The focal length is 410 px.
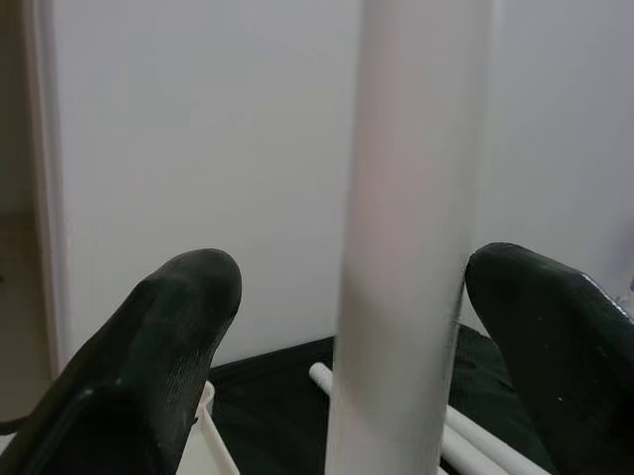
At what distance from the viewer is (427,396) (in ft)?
0.306

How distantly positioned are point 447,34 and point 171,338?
0.258 ft

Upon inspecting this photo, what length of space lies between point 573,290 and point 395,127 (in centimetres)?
4.6

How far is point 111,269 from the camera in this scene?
0.478 m

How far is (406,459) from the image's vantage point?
0.308 feet

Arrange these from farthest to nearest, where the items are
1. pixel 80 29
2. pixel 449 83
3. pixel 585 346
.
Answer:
pixel 80 29 > pixel 449 83 > pixel 585 346

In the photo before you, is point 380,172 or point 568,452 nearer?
point 568,452

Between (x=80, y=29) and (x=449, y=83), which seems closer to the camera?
(x=449, y=83)

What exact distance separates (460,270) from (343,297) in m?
0.029

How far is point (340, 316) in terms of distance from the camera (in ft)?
0.338

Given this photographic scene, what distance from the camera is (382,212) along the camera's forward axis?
0.089m

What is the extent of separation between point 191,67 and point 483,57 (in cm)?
43.5

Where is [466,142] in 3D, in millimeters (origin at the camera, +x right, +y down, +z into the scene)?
(32, -20, 88)

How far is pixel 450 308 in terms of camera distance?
0.092 metres

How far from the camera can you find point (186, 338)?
0.069m

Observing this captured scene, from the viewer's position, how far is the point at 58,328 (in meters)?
0.465

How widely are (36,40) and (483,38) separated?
1.464ft

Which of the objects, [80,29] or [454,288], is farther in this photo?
[80,29]

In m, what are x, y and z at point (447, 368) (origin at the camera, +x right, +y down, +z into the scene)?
(0.030, 0.032, 0.097)

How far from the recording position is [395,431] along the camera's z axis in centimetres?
9.3

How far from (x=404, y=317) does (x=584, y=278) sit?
0.035m

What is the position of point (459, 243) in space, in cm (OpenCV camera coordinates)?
(3.1, 0.2, 9.3)

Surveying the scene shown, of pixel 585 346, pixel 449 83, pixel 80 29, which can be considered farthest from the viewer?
pixel 80 29
